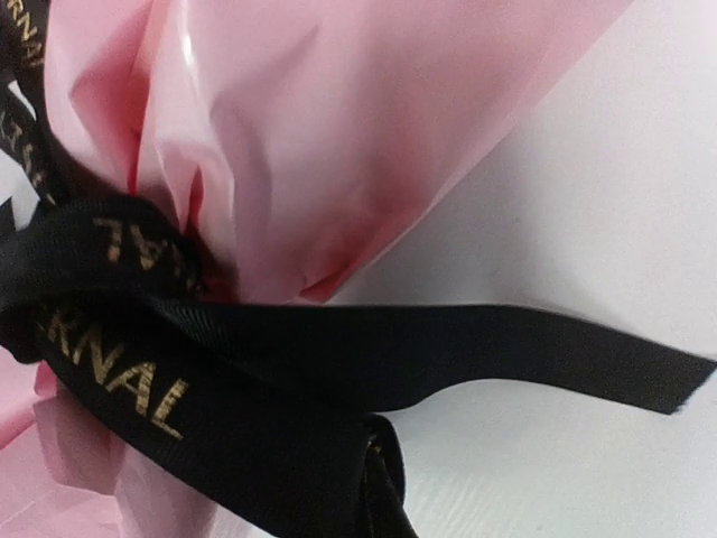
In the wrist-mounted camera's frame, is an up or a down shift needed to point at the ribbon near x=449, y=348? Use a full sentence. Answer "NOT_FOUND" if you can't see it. For pointing at the ribbon near x=449, y=348, the required shift in the wrist image is up.
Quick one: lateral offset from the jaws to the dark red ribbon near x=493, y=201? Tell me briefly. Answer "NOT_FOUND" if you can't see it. NOT_FOUND
